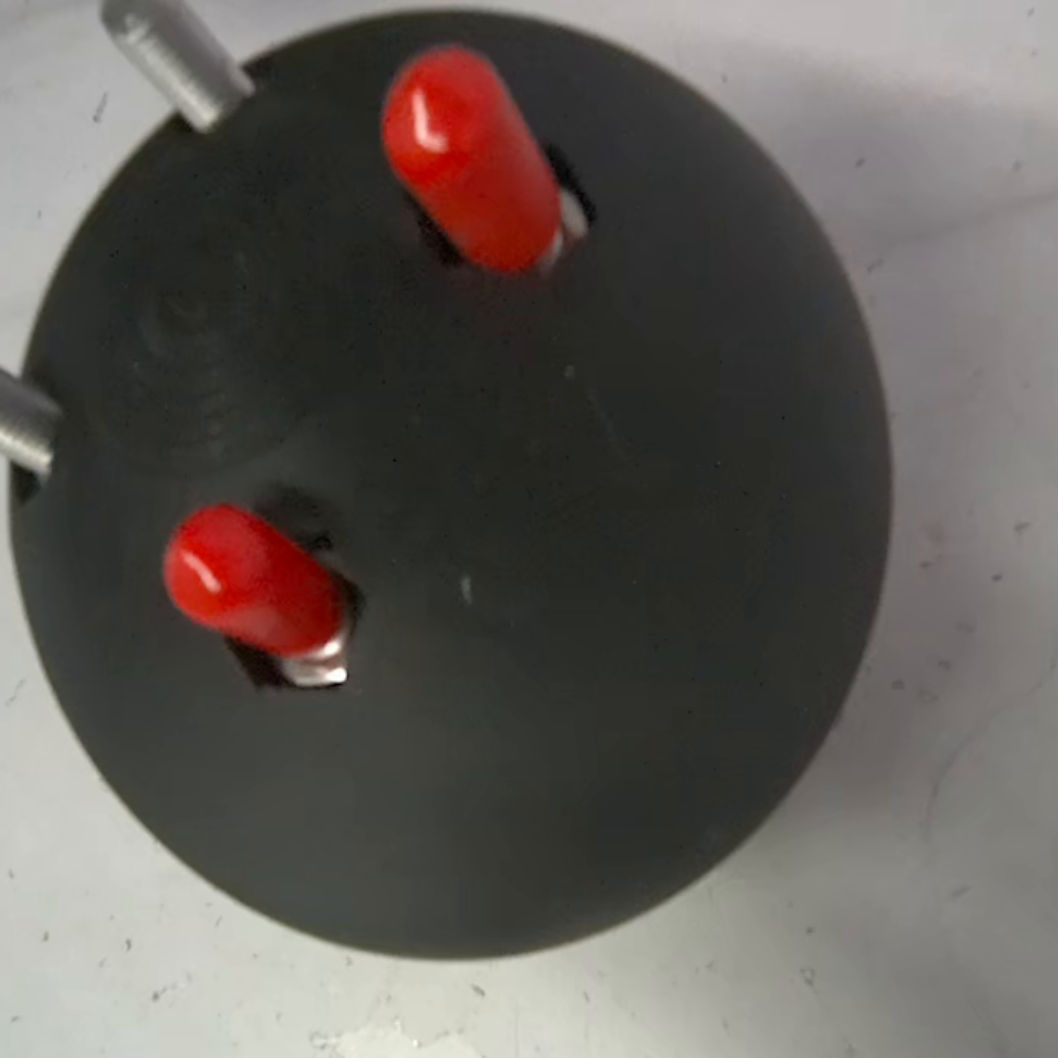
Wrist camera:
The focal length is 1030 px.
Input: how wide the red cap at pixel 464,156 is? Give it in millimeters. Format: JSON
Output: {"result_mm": 11}
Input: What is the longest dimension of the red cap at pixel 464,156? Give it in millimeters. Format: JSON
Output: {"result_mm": 19}
